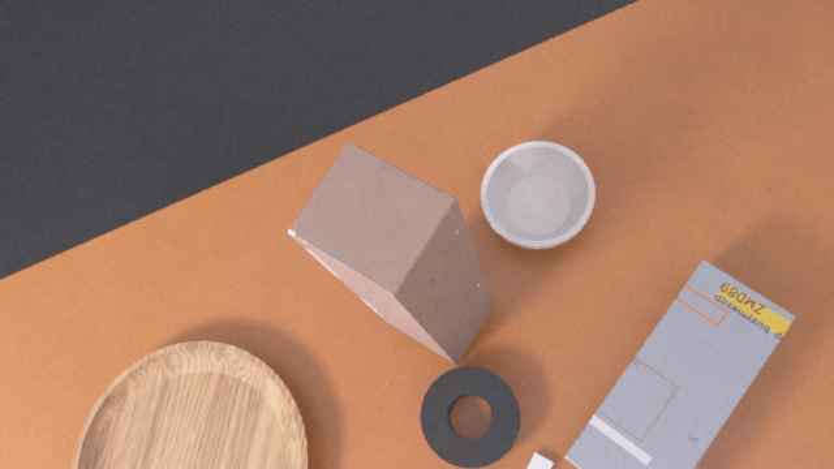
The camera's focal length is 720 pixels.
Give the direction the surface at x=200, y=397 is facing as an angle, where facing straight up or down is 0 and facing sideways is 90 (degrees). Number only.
0
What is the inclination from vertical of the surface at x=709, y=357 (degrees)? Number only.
90
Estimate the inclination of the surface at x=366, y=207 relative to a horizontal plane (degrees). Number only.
0
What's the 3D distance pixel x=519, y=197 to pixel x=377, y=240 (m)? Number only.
0.257
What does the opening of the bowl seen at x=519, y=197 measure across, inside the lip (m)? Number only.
0.077
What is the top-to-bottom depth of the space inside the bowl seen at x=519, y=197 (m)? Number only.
0.026
